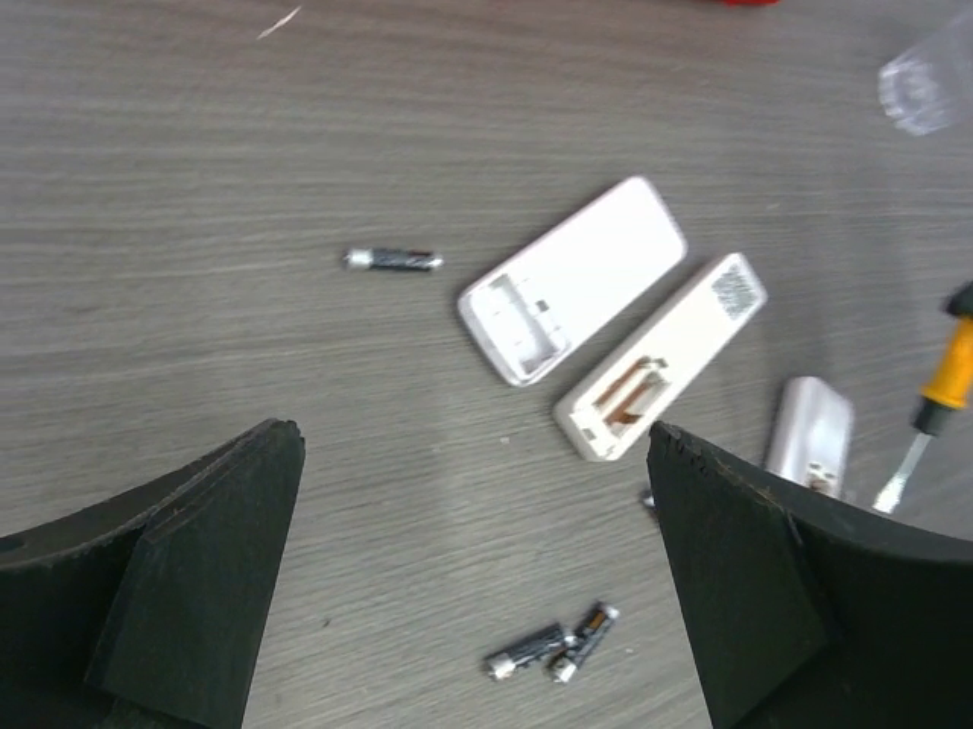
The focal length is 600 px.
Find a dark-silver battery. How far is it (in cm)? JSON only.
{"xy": [541, 644], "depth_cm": 26.6}
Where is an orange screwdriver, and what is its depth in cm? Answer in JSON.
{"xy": [944, 395], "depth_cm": 27.2}
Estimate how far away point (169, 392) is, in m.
0.224
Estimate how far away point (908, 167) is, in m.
0.466
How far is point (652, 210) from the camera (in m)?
0.320
